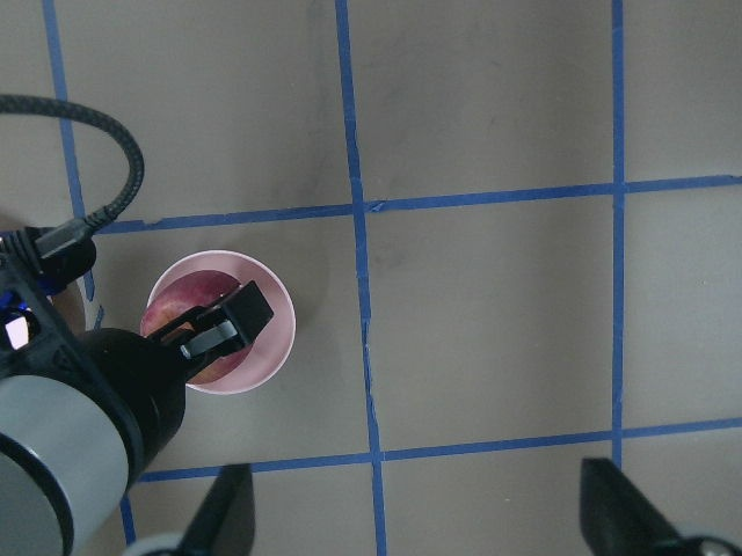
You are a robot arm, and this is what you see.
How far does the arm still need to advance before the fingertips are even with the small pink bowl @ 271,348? Approximately 12.1 in.
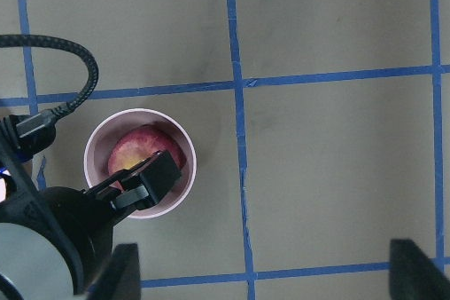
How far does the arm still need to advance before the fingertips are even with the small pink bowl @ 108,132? Approximately 11.8 in.
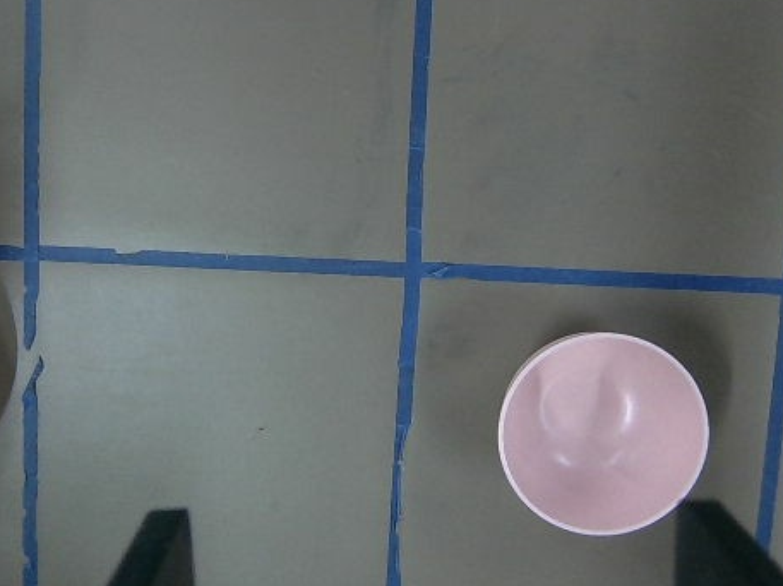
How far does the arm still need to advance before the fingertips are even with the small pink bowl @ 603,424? Approximately 13.5 in.
